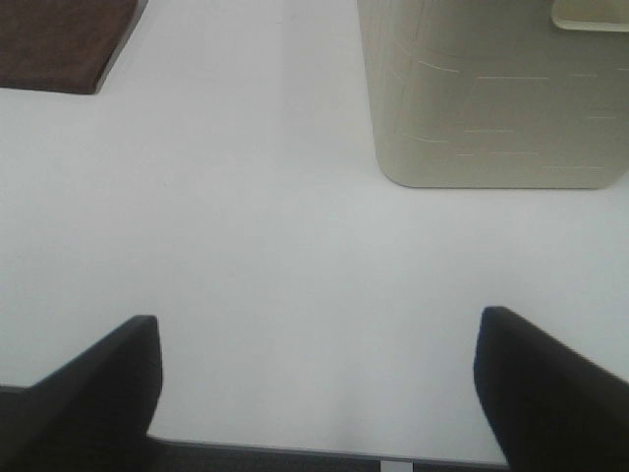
- For the spot at pixel (177, 374) and the spot at pixel (580, 17), whose distance to the camera is larger? Reply in plain English.
- Comparing the spot at pixel (580, 17) and the spot at pixel (177, 374), the more distant object is the spot at pixel (580, 17).
- please estimate depth for the spot at pixel (134, 253)
Answer in cm. Reply in plain English.
- From the lens, the spot at pixel (134, 253) is about 38.0 cm away.
- If I'm looking through this camera, how far away is the spot at pixel (590, 314), in cm? Reply in plain English.
- From the lens, the spot at pixel (590, 314) is about 36.7 cm away.
- The spot at pixel (177, 374) and the spot at pixel (580, 17): distance, in cm? Reply in plain English.
- The direct distance between the spot at pixel (177, 374) and the spot at pixel (580, 17) works out to 50.7 cm.
- What distance separates the spot at pixel (461, 369) from the camera, in cm? Reply in plain English.
- The camera depth at the spot at pixel (461, 369) is 34.0 cm.
- Estimate depth: the spot at pixel (295, 357). Answer in cm. Reply in plain English.
- The picture puts the spot at pixel (295, 357) at a depth of 34.0 cm.
- Estimate the real-world distance between the spot at pixel (389, 147) and the spot at pixel (134, 253). Answer in cm. Reply in plain English.
- The distance of the spot at pixel (389, 147) from the spot at pixel (134, 253) is about 21.9 cm.
